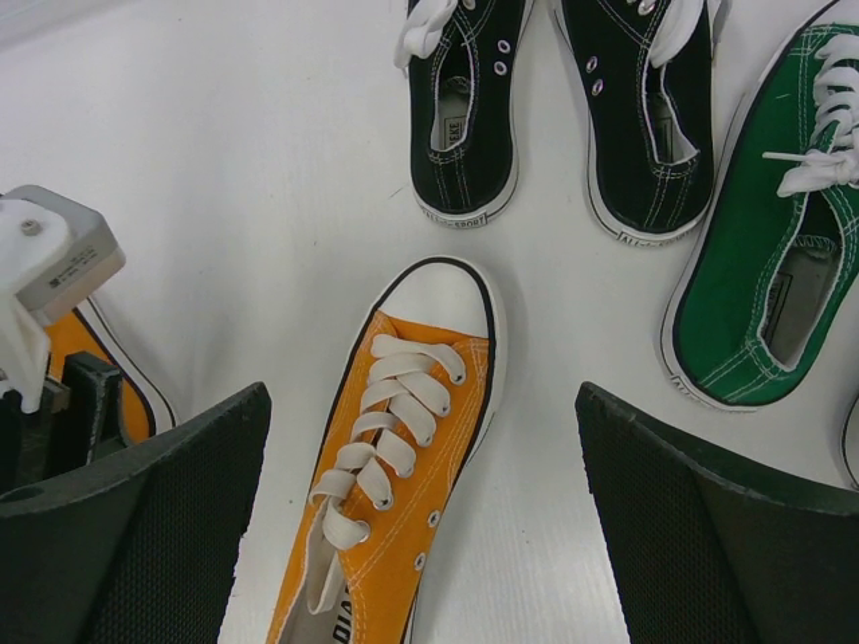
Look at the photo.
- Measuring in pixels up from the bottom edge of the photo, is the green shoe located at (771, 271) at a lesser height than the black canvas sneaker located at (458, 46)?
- yes
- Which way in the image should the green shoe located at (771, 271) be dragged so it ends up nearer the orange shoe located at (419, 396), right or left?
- left
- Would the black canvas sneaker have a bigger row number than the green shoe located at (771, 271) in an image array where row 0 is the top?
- no
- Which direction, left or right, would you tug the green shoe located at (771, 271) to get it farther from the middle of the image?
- right
